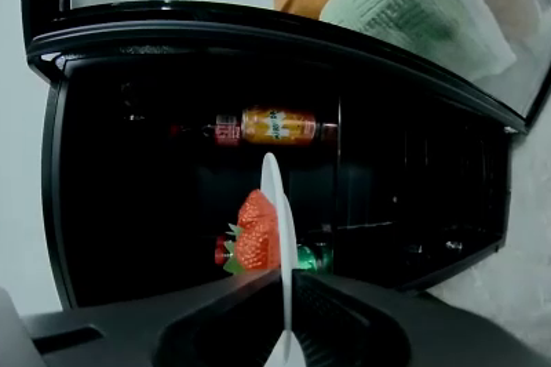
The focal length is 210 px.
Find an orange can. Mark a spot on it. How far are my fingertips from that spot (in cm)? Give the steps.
Where the fingertips would meet: at (278, 269), depth: about 10.7 cm
Orange can: at (269, 127), depth: about 30.1 cm
Forward = object depth - fingertip depth = 30.1 - 10.7 = 19.4 cm
Right of the fingertips: about -2.5 cm
Down from the fingertips: about -11.8 cm
Straight-line distance = sqrt(forward^2 + right^2 + down^2) = sqrt(19.4^2 + (-2.5)^2 + (-11.8)^2) = 22.8 cm
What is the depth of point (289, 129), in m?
0.309
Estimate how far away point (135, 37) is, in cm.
14.4
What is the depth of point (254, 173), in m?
0.458
